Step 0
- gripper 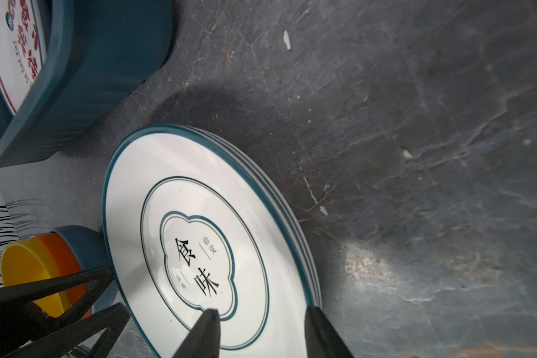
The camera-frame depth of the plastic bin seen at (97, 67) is 12.5 cm.
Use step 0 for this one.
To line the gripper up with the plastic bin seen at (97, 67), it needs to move 9.2 cm left.
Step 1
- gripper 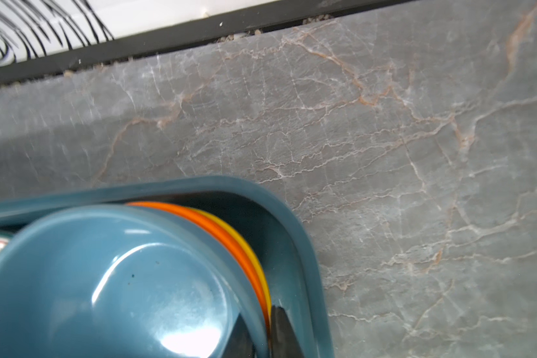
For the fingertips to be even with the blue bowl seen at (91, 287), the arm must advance 1.5 cm.
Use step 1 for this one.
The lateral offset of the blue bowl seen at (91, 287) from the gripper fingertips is 8.2 cm left.
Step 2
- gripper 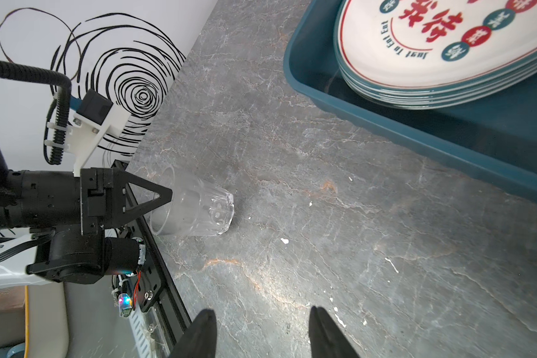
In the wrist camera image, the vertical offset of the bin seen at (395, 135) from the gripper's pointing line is 4.9 cm up.
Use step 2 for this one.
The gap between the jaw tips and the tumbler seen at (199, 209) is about 21.6 cm.
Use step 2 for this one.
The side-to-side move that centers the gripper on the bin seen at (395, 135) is 10.6 cm right.
